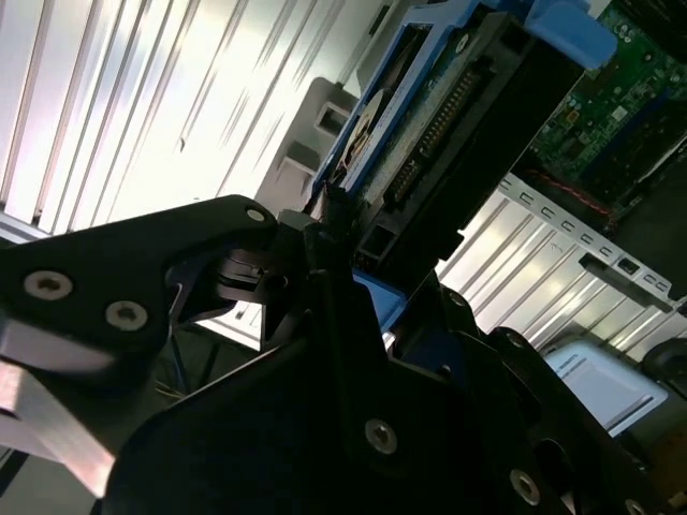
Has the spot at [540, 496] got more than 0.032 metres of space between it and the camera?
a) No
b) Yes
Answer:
b) Yes
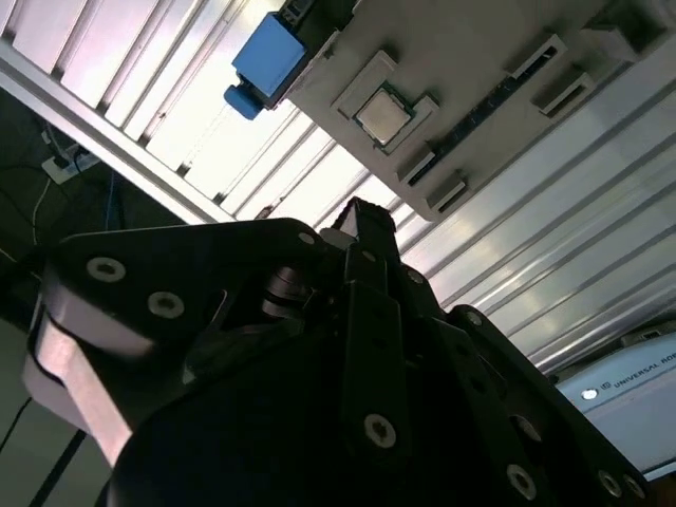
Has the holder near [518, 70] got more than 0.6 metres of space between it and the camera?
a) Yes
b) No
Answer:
b) No
